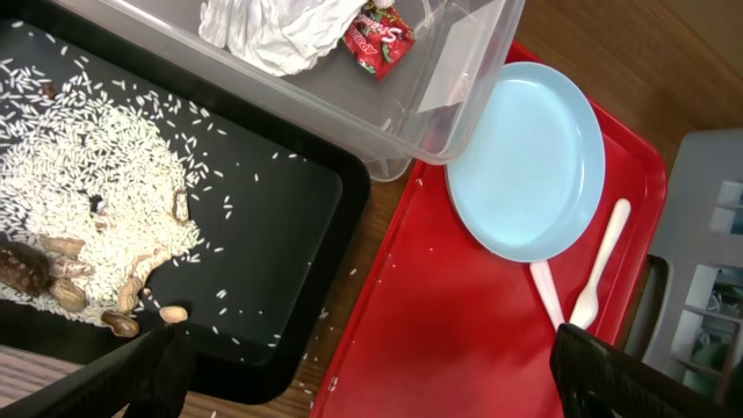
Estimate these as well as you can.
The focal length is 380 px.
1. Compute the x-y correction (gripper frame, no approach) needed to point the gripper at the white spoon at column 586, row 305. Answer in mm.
right: 226 / down: 192
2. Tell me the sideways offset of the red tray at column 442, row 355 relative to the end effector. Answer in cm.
right: 6.5
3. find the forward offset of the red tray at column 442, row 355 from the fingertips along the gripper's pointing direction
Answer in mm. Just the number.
182
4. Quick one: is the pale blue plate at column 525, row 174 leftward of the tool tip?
no
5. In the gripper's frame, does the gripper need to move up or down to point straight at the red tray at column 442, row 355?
down
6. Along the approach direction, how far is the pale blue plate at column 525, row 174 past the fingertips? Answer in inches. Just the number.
10.9
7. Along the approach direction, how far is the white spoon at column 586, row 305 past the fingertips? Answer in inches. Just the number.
9.5
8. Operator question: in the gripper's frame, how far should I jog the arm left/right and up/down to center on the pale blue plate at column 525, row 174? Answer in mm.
right: 149 / down: 59
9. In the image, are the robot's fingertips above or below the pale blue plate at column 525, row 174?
below
